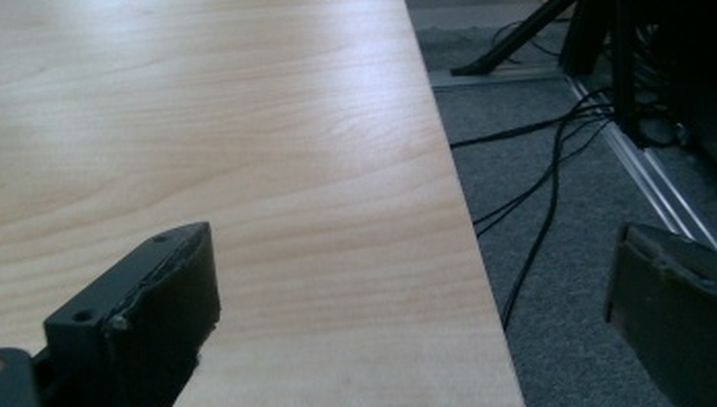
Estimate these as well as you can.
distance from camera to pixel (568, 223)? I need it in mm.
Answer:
Somewhere near 986 millimetres.
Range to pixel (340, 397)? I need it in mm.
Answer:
I'd estimate 131 millimetres.
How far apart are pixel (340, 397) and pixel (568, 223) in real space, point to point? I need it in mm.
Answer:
Around 980 millimetres.
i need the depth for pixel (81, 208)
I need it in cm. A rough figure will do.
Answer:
I'd estimate 19 centimetres.
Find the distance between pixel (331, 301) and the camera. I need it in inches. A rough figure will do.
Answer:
That's 6 inches.
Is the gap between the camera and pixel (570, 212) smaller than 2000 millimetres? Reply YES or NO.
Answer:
YES
